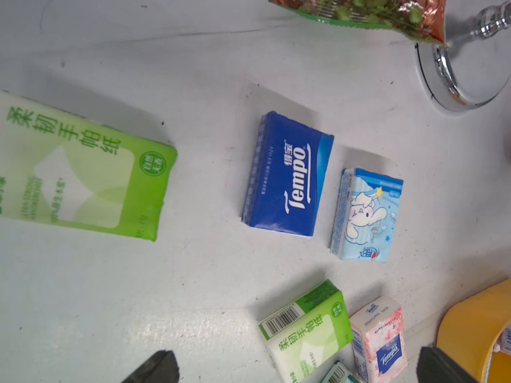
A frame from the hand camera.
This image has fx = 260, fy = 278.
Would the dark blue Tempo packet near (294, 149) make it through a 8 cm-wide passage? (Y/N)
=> Y
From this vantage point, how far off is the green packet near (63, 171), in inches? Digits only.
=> 4.7
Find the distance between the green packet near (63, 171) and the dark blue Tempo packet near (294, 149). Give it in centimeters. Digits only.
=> 12.4
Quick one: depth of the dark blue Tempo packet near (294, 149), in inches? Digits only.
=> 6.8
